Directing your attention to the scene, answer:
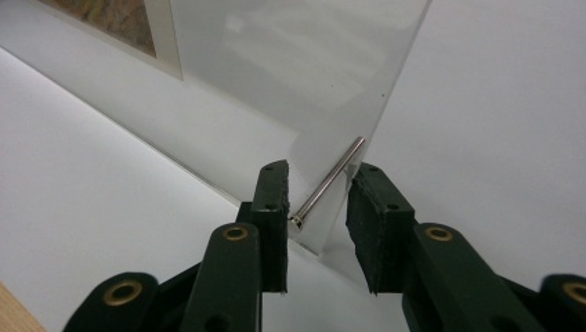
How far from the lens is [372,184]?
8.6 centimetres

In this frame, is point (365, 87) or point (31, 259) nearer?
point (31, 259)

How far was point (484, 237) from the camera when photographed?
13.6 centimetres

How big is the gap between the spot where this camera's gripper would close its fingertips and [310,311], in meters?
0.055

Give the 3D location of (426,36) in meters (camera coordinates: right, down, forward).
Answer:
(0.095, -0.091, 0.211)

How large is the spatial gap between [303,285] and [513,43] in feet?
0.713

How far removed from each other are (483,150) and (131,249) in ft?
0.598

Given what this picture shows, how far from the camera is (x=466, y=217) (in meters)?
0.141

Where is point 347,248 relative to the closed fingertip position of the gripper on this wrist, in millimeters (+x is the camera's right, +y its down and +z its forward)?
(16, 31, 22)

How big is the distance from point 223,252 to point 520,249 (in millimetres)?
136

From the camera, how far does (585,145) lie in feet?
0.530

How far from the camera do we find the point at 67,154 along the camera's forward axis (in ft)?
0.528

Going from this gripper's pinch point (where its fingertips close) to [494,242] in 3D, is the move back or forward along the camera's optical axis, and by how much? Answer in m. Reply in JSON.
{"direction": "forward", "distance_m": 0.022}

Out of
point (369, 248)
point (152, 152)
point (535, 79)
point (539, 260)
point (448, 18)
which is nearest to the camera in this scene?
point (369, 248)

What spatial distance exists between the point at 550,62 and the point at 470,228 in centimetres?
14.4

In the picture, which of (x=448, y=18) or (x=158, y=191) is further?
(x=448, y=18)

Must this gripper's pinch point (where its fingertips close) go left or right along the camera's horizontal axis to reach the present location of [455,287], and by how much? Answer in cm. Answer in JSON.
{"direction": "right", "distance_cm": 2.0}

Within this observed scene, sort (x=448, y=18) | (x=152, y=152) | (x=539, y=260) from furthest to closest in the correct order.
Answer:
(x=448, y=18) → (x=152, y=152) → (x=539, y=260)

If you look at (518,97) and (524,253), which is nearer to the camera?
(524,253)

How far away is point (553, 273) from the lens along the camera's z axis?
12.8cm

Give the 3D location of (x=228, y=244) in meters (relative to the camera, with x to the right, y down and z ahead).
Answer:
(-0.014, 0.017, 0.067)

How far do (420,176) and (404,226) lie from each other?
88 mm

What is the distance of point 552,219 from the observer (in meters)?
0.140

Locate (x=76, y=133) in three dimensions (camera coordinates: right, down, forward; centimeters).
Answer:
(-12.2, -1.8, 16.8)

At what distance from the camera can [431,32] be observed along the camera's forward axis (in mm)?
214

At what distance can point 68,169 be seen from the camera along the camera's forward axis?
0.156m

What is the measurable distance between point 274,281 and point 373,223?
3.0 centimetres
